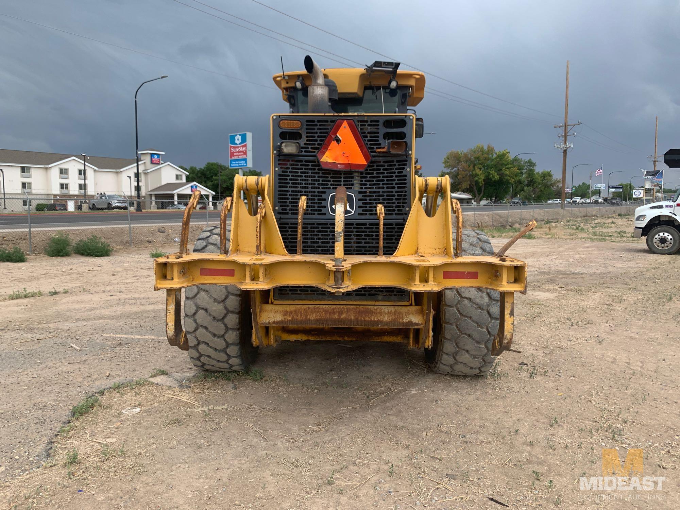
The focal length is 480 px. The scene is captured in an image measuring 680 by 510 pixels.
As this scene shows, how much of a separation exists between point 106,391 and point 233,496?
1.99 m

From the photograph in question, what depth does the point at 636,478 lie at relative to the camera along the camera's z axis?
290 cm

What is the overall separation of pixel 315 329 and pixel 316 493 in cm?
165

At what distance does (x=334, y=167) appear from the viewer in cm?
408

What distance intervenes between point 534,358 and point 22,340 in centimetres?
577

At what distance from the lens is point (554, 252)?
15.0 meters

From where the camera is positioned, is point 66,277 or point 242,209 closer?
point 242,209

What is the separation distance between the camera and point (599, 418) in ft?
12.0

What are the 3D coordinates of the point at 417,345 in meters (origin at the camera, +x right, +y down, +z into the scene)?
(0.69, 0.81, 4.29)

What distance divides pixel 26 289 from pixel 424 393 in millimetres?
7866

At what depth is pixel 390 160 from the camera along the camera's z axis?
4160 millimetres

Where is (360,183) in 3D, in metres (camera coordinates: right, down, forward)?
(0.18, -0.62, 4.18)

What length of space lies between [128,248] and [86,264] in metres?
3.52

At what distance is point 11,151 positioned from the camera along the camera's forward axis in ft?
199

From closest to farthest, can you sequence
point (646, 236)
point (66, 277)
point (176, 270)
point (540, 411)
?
point (176, 270), point (540, 411), point (66, 277), point (646, 236)

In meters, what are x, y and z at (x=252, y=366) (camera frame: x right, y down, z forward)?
(-0.85, 1.08, 4.65)

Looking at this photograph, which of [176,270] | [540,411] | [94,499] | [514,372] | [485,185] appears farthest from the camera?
[485,185]

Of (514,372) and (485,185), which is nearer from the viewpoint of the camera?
(514,372)

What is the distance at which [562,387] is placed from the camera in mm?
4285

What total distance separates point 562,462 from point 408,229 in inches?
75.9

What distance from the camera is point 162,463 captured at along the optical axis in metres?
3.03

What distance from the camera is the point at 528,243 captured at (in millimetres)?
18188

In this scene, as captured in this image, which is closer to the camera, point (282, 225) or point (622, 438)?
point (622, 438)
